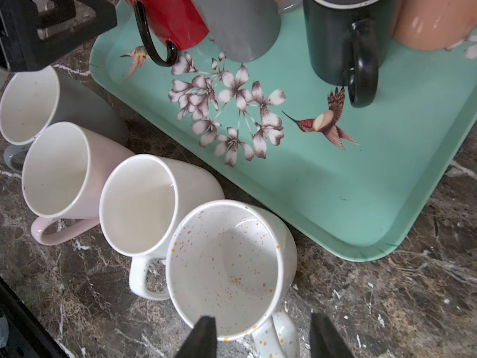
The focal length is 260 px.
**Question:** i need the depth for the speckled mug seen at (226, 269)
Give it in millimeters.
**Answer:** Estimated at 268 mm.

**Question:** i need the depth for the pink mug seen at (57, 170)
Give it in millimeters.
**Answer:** Estimated at 252 mm.

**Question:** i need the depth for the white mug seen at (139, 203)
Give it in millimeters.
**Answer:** Estimated at 263 mm.

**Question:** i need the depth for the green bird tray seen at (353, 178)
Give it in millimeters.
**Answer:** Estimated at 251 mm.

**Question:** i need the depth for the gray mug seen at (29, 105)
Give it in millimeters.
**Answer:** Estimated at 273 mm.

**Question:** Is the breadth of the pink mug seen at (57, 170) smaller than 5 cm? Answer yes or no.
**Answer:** no

